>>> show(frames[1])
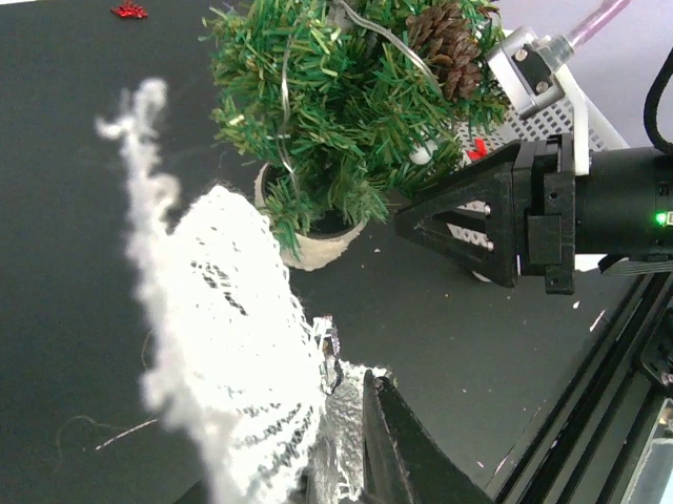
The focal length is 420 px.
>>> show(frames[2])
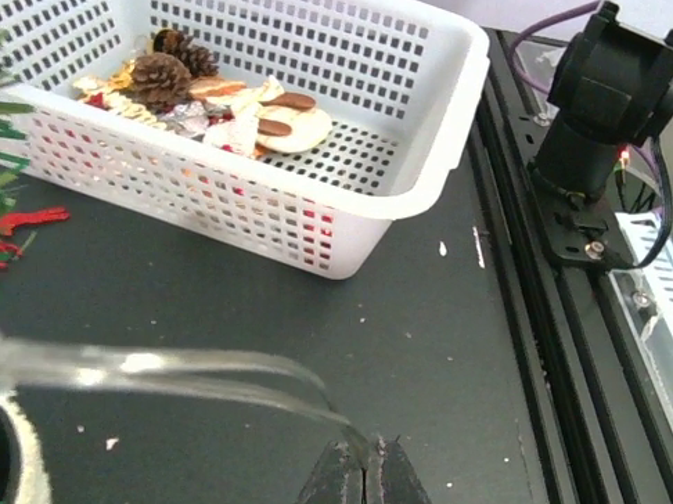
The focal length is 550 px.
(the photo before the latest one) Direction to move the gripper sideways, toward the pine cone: right.
